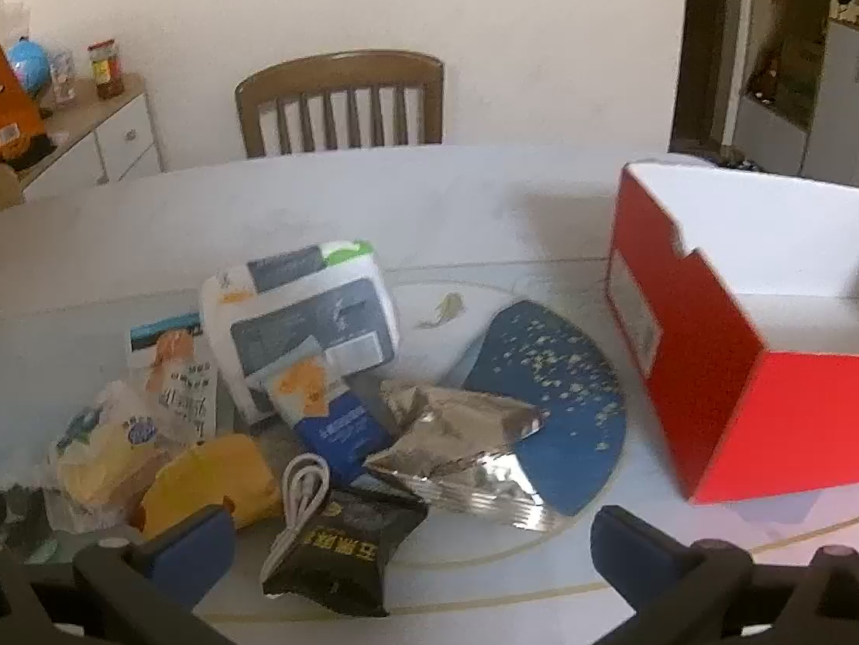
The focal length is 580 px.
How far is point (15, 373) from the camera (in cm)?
39.1
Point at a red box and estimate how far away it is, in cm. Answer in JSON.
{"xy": [809, 338], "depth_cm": 38.0}
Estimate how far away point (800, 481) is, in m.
0.269
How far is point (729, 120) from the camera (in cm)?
262.1
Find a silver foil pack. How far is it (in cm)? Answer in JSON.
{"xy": [456, 457], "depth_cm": 26.8}
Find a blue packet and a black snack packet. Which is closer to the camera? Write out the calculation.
Blue packet: at (305, 390), depth ≈ 31.1 cm
Black snack packet: at (335, 562), depth ≈ 23.2 cm
Compare the depths: 23.2 < 31.1
Closer: black snack packet
